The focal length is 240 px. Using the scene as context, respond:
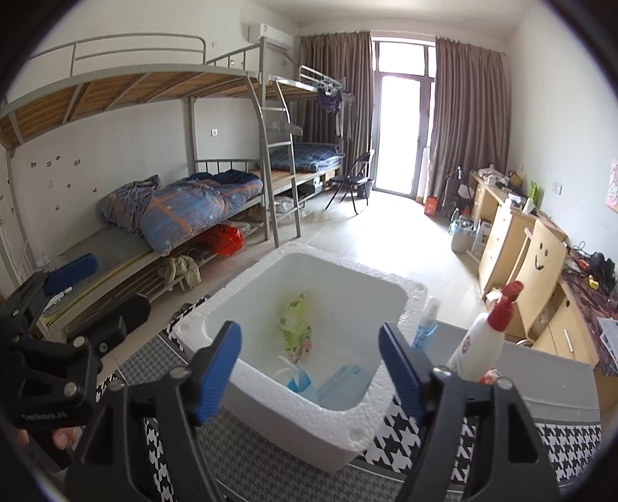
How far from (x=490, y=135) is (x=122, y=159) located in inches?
165.82

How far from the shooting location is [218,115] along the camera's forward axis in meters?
2.150

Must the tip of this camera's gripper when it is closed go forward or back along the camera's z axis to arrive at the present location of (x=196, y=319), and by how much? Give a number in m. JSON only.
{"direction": "forward", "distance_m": 0.047}

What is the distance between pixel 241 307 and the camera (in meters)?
0.216

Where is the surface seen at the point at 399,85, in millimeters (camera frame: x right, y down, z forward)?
(1307, -2586, 2531)

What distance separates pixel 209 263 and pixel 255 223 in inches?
24.29

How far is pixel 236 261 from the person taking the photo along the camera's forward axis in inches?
71.77

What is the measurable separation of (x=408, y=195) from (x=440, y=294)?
2251 millimetres

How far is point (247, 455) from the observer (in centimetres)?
19.8

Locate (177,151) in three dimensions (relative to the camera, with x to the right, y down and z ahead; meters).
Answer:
(-1.306, -1.110, 1.900)

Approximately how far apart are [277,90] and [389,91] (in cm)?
212.0

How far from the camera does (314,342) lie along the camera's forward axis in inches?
11.59

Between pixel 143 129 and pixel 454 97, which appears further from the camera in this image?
pixel 454 97

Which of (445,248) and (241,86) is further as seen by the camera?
(445,248)

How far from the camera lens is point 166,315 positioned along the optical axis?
1.302m

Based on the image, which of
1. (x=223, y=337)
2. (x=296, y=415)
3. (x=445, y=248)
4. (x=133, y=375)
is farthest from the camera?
(x=445, y=248)

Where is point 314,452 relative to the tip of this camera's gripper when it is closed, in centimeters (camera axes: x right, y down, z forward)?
(0.3, 10.5, 0.7)

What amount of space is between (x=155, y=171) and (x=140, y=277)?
108.3 centimetres

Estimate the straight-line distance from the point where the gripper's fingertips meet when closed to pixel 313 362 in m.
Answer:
0.184

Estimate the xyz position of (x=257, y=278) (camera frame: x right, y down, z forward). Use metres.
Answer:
(-0.051, 0.015, 0.227)

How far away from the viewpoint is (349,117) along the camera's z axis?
112.66 inches

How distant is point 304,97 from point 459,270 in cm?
262.8

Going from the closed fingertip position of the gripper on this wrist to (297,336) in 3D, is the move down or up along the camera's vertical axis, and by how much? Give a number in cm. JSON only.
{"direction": "down", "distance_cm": 4.6}

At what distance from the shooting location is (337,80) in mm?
2725

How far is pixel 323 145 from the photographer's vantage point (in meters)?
3.276

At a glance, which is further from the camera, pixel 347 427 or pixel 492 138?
pixel 492 138

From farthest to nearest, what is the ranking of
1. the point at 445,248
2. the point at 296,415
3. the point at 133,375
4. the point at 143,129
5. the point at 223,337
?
1. the point at 445,248
2. the point at 143,129
3. the point at 133,375
4. the point at 296,415
5. the point at 223,337
